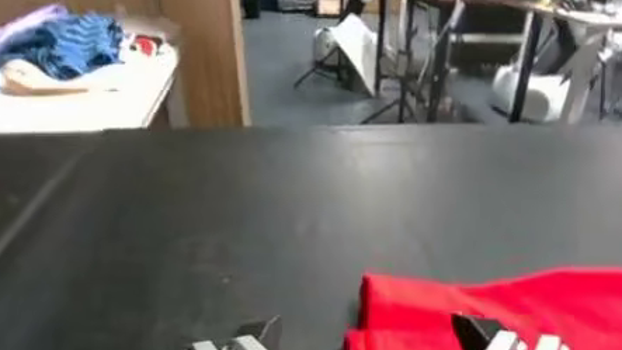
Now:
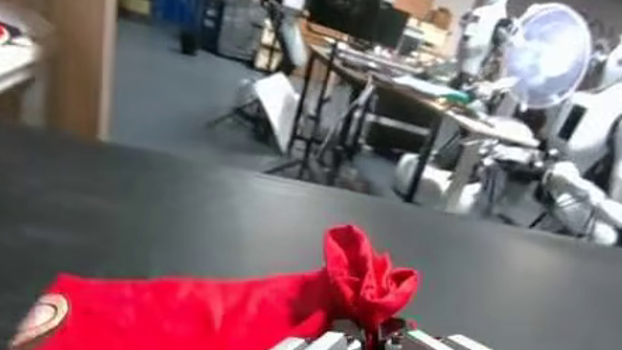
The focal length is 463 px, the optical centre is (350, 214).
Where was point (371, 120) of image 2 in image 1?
[453, 40]
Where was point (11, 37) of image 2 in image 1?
[157, 46]
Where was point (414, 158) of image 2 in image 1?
[511, 70]
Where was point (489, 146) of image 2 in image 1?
[606, 38]
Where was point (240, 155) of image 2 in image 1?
[333, 108]
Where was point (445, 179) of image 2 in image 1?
[555, 85]
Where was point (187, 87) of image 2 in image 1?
[264, 52]
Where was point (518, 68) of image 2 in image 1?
out of view
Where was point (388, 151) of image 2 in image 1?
[477, 69]
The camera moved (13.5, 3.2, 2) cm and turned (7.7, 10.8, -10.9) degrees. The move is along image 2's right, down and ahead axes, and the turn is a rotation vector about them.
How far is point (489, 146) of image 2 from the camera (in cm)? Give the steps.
In image 1: (606, 38)
Lens distortion: small
With the camera's turn undone = (606, 38) rotated by (-7.7, -10.8, 10.9) degrees = (515, 154)
Shift in x = 515 - 489 = 26 px
Pixels from centre = 515 - 350 = 165 px
Depth = (focal length * move right - pixels from centre * move ahead) / shift = (463 * 13.5 - 165 * 2) / 26 = (6250.5 - 330) / 26 = 5920.5 / 26 = 227.7 cm
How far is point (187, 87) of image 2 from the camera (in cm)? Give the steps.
In image 1: (264, 52)
Lens distortion: small
With the camera's turn undone = (264, 52) rotated by (-7.7, -10.8, 10.9) degrees = (203, 91)
Shift in x = 203 - 187 = 16 px
Pixels from centre = 203 - 350 = -147 px
Depth = (focal length * move right - pixels from centre * move ahead) / shift = (463 * 13.5 - (-147) * 2) / 16 = (6250.5 - (-294)) / 16 = 6544.5 / 16 = 409.0 cm
